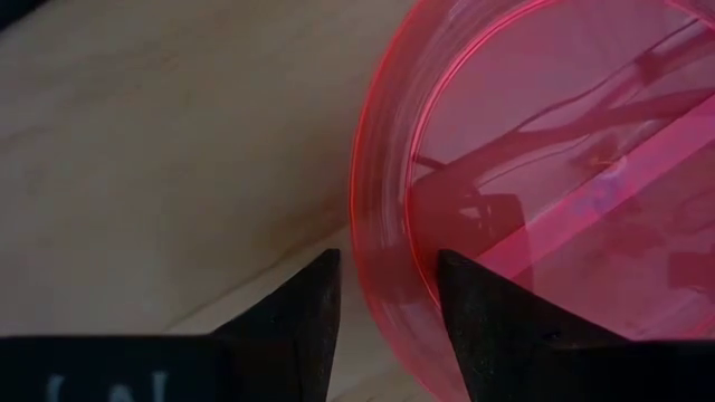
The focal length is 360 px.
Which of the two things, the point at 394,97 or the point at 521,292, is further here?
the point at 394,97

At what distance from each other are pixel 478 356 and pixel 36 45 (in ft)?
0.458

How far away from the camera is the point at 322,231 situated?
11.4 cm

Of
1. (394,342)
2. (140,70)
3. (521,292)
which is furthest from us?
(394,342)

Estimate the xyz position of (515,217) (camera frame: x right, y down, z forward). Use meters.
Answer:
(0.051, 0.004, 0.118)

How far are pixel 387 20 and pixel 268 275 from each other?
0.279ft

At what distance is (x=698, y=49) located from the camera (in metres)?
0.113

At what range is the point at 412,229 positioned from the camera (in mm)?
117

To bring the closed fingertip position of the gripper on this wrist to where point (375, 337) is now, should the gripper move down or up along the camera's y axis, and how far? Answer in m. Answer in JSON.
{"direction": "down", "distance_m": 0.026}

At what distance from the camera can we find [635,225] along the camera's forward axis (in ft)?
0.392

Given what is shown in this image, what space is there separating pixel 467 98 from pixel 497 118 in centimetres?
1.2

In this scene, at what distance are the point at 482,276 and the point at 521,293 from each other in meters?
0.010

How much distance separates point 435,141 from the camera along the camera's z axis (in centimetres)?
11.3

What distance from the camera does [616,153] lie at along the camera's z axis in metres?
0.116

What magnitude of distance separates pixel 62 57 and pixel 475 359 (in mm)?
133

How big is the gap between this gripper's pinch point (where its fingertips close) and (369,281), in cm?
1.3

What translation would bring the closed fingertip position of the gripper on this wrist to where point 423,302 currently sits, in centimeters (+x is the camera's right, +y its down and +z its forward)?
(1.1, 1.3, 1.1)

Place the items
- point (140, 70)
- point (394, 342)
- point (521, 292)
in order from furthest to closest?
point (394, 342), point (140, 70), point (521, 292)

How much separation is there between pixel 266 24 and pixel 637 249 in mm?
139

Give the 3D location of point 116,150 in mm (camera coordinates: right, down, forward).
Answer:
(-71, -16, 105)

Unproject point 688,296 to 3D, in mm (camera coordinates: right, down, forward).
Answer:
(114, 32, 124)

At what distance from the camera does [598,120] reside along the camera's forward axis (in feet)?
0.376

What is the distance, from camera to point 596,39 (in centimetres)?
11.1

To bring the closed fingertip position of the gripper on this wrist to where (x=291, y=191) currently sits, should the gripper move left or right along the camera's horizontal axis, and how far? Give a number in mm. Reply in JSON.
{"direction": "left", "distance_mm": 31}

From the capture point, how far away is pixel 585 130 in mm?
115

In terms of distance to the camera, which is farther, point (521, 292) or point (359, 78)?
point (359, 78)
